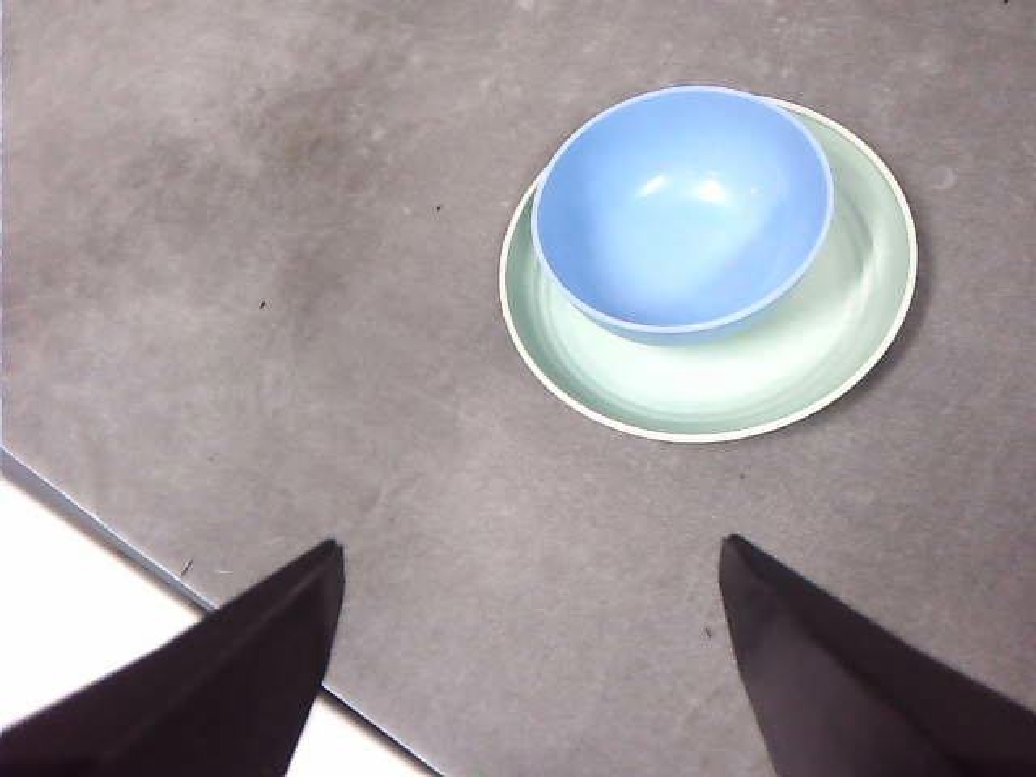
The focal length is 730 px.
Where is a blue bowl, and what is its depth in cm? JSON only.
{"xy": [685, 206], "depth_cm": 40.7}
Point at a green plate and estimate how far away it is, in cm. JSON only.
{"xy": [747, 381], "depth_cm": 35.7}
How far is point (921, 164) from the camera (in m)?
0.383
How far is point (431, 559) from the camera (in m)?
0.357
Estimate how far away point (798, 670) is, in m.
0.093
